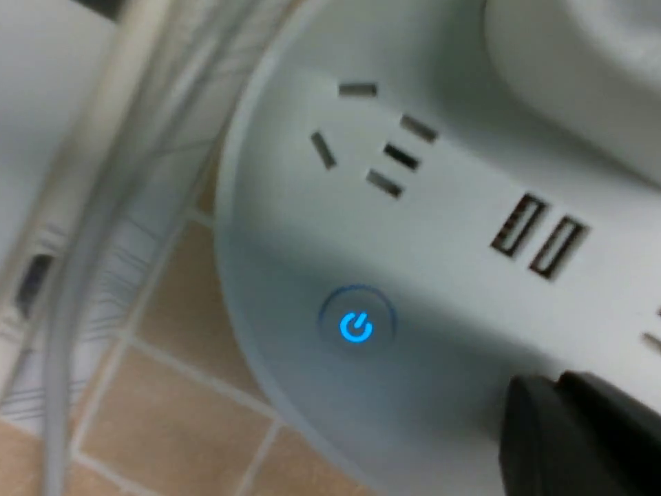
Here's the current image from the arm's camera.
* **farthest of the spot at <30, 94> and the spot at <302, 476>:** The spot at <302, 476>.
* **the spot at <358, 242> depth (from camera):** 128 millimeters.
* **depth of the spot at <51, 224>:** 139 millimeters.
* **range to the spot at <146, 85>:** 143 millimeters.
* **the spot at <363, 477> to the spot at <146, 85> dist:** 101 millimeters.
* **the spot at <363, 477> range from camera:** 140 millimeters.
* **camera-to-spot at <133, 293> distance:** 166 millimeters.
